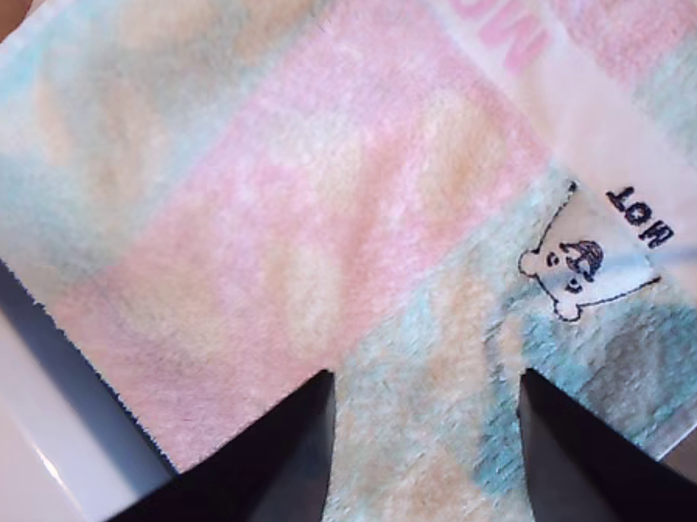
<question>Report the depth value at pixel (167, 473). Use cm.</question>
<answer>27.8</answer>
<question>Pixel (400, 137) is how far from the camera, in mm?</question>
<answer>207</answer>
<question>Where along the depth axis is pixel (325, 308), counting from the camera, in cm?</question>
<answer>22.5</answer>
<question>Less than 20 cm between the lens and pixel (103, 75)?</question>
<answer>no</answer>
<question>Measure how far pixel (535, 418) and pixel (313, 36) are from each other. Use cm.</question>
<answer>14.3</answer>
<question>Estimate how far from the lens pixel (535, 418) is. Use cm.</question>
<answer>11.1</answer>
